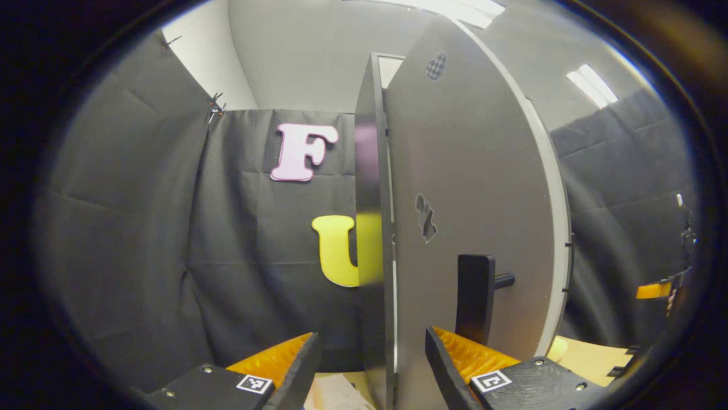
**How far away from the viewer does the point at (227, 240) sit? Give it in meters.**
From the lens, the point at (227, 240) is about 0.717 metres away.

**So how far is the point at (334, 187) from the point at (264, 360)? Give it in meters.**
Straight-line distance, the point at (334, 187) to the point at (264, 360): 0.926 metres.

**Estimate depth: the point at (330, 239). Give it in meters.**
Along the camera's viewing axis, the point at (330, 239) is 0.893 metres out.

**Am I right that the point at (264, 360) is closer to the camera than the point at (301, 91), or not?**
yes

